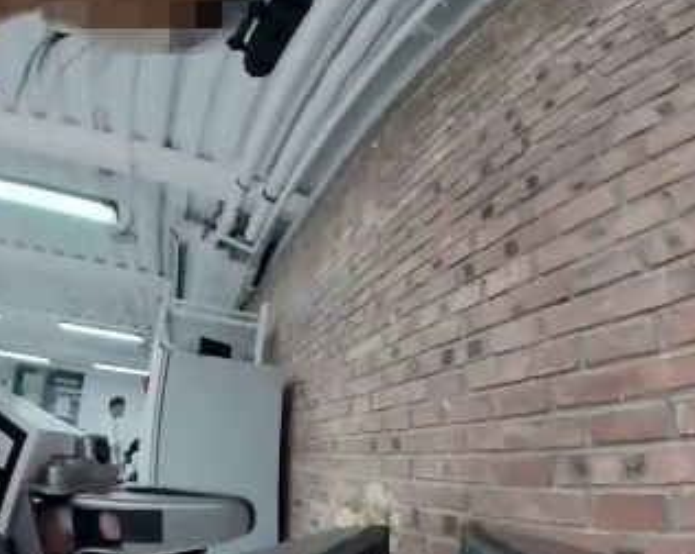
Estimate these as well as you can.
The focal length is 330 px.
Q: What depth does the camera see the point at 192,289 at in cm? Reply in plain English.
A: I'd estimate 352cm.
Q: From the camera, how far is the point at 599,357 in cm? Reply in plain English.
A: Approximately 39cm.
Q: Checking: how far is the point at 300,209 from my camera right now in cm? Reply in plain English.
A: That's 248cm.
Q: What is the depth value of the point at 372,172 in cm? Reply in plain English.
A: Its depth is about 144cm.
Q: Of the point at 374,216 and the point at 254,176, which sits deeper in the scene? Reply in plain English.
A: It's the point at 254,176.
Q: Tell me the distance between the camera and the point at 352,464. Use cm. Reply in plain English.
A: That's 92cm.
